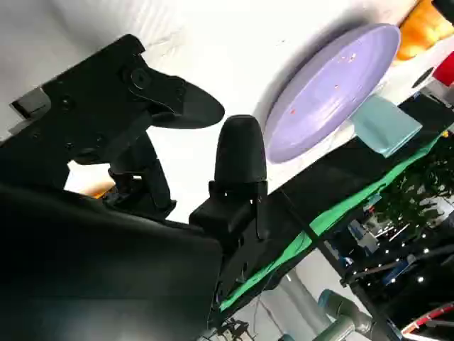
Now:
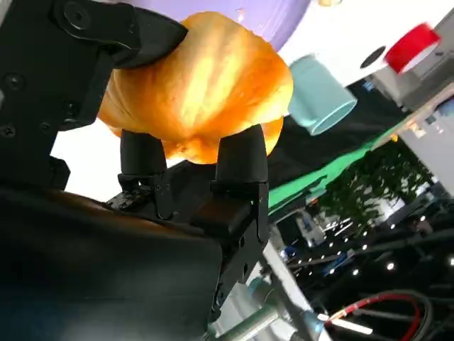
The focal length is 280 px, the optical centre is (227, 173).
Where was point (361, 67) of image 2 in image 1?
[412, 87]
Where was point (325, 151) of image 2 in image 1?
[382, 162]
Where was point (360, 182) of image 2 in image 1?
[411, 182]
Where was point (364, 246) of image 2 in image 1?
[426, 250]
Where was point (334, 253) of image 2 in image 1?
[392, 260]
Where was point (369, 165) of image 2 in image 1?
[419, 164]
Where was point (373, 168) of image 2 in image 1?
[423, 165]
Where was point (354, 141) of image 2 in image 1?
[409, 148]
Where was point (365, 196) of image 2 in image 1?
[419, 196]
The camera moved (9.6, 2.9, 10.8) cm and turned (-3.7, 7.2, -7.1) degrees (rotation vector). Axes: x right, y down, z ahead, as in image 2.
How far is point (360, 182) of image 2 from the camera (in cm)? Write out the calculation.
Match in image 1: (411, 182)
Lens distortion: small
With the camera's turn undone = (411, 182) rotated by (3.7, -7.2, 7.1) degrees = (363, 183)
Shift in x = 363 - 360 = 3 px, too small to triangulate
Depth by eye ≈ 401.1 cm
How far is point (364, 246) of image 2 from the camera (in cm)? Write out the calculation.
Match in image 1: (426, 250)
Lens distortion: small
With the camera's turn undone = (426, 250) rotated by (3.7, -7.2, 7.1) degrees = (366, 246)
Shift in x = 366 - 364 = 2 px, too small to triangulate
Depth by eye ≈ 489.6 cm
